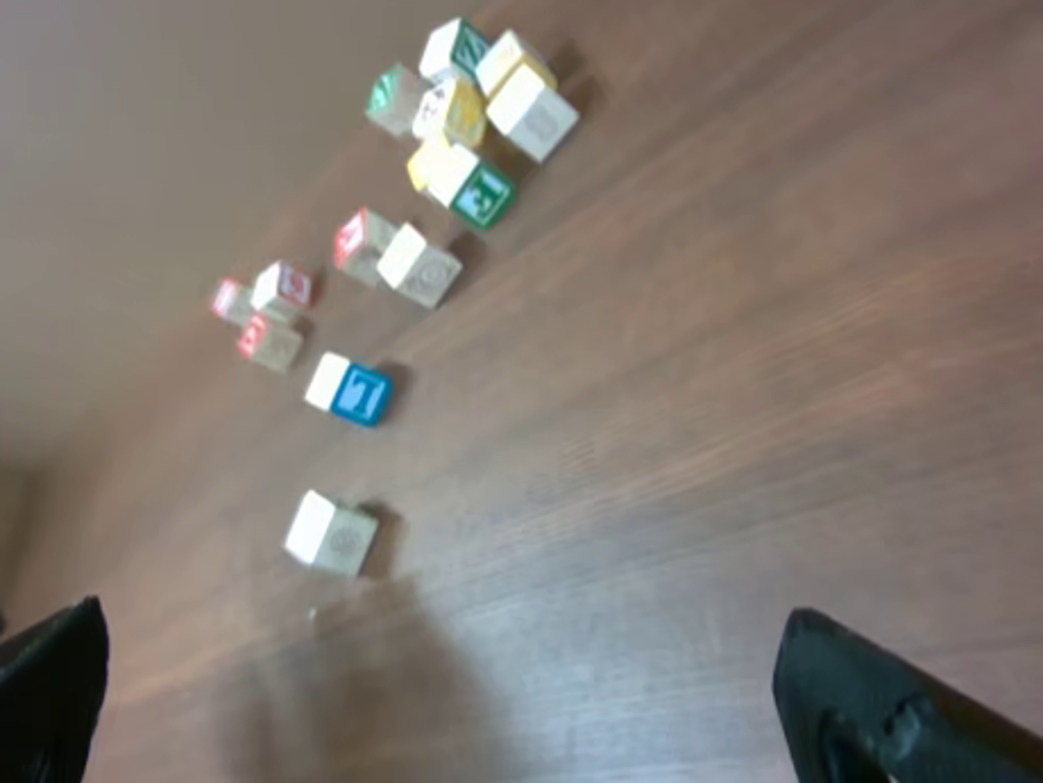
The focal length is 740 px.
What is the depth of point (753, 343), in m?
0.251
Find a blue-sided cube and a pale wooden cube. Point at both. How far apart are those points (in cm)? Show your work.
Blue-sided cube: pixel (350, 389), depth: about 39.8 cm
Pale wooden cube: pixel (420, 268), depth: about 39.1 cm
Offset across the image: about 7.4 cm
Depth offset = 39.8 - 39.1 = 0.7 cm
Distance = sqrt(offset across the image^2 + depth offset^2) = sqrt(7.4^2 + 0.7^2) = 7.4 cm
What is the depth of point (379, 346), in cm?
43.9
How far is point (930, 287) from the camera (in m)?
0.213
